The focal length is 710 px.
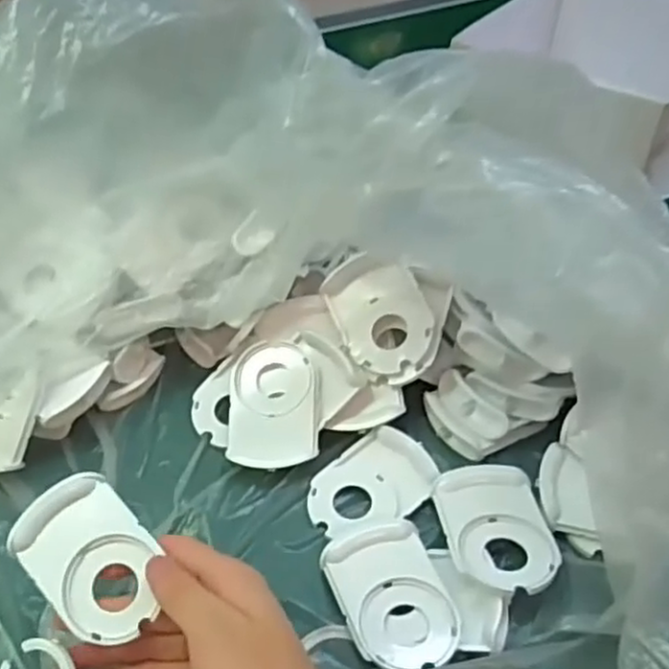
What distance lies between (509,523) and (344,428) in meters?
0.115

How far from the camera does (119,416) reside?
47.4 cm

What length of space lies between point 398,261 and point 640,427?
0.189 m

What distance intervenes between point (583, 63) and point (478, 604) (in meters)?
0.644

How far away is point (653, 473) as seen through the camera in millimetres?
325

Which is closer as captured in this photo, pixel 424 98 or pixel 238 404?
pixel 424 98

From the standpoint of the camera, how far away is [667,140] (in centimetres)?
64.0

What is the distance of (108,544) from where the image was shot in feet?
1.122

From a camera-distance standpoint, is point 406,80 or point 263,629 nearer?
point 263,629

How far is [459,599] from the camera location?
1.263 feet

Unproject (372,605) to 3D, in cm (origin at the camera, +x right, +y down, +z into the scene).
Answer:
(2.0, 14.6, 37.5)

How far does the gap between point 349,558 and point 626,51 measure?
63.5cm

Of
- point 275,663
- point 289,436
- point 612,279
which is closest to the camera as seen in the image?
point 275,663

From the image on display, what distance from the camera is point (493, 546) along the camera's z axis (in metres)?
0.404

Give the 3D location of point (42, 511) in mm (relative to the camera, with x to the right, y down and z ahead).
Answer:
(-147, 89, 343)

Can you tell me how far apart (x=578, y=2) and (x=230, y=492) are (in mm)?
663

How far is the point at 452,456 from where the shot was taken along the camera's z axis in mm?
457

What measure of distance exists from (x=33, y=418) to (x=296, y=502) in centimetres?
17.5

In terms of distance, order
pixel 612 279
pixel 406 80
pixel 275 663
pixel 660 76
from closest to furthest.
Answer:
pixel 275 663
pixel 612 279
pixel 406 80
pixel 660 76

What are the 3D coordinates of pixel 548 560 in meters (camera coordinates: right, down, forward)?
(0.115, 0.122, 0.385)

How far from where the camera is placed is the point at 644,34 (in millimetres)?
770

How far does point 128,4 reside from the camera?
0.409m

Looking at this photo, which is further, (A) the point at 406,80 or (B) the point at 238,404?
(B) the point at 238,404
